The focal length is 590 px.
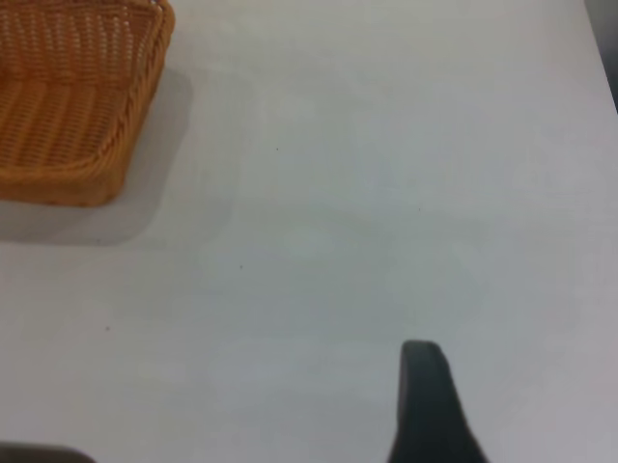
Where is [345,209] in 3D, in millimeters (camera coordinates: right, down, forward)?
(36, -23, 505)

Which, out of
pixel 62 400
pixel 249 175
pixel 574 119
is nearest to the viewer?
pixel 62 400

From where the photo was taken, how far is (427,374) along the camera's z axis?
0.355 ft

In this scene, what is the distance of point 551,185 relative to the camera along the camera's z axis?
0.526 metres

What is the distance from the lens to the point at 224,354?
17.21 inches

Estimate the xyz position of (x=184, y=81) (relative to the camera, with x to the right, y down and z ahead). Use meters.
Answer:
(-0.115, -0.151, 0.572)

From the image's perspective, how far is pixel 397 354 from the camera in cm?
44.2

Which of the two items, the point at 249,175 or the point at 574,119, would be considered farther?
the point at 574,119

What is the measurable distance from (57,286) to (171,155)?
14.9 cm

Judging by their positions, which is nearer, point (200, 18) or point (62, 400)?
point (62, 400)

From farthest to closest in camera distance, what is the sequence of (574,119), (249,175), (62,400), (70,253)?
1. (574,119)
2. (249,175)
3. (70,253)
4. (62,400)

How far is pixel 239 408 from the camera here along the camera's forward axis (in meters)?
0.418

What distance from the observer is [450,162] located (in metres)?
0.535

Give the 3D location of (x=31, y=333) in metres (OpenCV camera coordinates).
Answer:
(-0.202, 0.072, 0.440)

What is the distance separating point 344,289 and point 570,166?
9.66 inches

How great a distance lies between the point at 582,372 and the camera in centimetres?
44.1

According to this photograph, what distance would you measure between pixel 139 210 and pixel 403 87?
280 mm

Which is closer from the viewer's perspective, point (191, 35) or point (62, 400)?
point (62, 400)

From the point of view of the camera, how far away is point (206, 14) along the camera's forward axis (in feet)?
2.033

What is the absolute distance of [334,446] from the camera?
408mm

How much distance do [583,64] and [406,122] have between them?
0.206 meters

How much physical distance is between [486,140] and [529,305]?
16.6 cm

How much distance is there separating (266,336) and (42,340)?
0.538 feet
